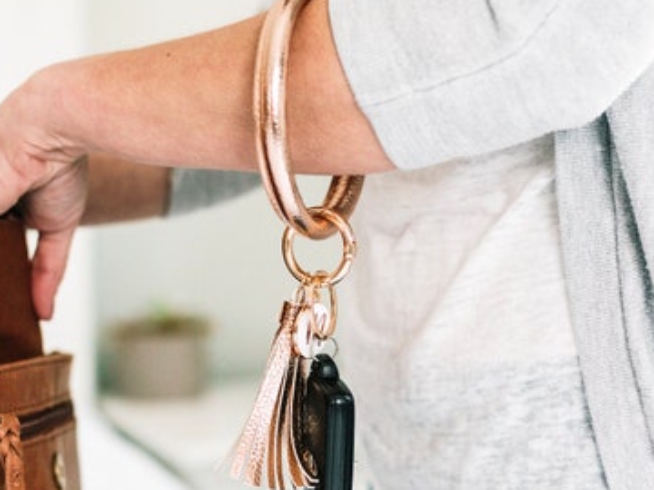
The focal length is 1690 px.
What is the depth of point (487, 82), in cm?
57.9
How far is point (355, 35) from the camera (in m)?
0.595
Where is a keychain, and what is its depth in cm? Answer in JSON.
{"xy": [307, 322], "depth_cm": 66.7}
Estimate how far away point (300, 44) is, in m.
0.608
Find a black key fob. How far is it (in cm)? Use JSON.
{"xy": [327, 441], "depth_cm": 65.0}
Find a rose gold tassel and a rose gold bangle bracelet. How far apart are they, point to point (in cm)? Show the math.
Rose gold tassel: pixel (275, 416), depth ≈ 67.0 cm
Rose gold bangle bracelet: pixel (278, 126), depth ≈ 60.6 cm
Offset in the image plane ≈ 10.8 cm
Depth offset = 67.0 - 60.6 = 6.4 cm
Distance = sqrt(offset in the image plane^2 + depth offset^2) = sqrt(10.8^2 + 6.4^2) = 12.6 cm
